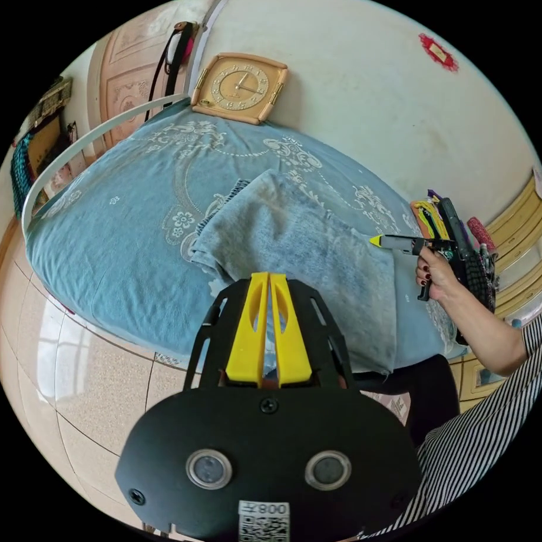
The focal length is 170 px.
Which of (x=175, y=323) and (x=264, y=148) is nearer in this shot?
(x=175, y=323)

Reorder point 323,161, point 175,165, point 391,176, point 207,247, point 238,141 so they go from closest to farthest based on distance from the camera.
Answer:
1. point 207,247
2. point 175,165
3. point 238,141
4. point 323,161
5. point 391,176

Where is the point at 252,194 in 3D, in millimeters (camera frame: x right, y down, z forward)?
(-32, -133, 270)

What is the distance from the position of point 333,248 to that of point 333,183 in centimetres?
40.0

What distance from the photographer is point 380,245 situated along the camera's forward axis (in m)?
0.40

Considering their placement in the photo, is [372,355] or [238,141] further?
[238,141]

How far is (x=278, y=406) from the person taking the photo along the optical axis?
0.04 metres

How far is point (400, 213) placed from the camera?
0.72 meters

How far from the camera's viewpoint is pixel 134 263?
217 millimetres

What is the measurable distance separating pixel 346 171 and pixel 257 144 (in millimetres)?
427

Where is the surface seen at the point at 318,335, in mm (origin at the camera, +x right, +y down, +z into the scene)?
(24, 32, 76)

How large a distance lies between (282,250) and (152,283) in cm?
21.0

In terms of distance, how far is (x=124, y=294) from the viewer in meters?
0.19

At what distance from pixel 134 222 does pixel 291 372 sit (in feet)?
1.16

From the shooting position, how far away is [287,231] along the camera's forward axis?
0.28 m

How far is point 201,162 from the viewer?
378 millimetres

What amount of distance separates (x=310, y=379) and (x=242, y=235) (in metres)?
0.21

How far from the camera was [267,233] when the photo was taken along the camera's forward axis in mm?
255

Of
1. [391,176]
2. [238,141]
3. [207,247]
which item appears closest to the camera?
[207,247]

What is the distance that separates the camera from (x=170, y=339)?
20.6 cm

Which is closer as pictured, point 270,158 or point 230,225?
point 230,225

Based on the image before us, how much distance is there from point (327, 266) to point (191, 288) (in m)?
0.22

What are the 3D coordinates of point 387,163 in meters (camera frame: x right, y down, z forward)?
(0.739, -0.695, 0.771)
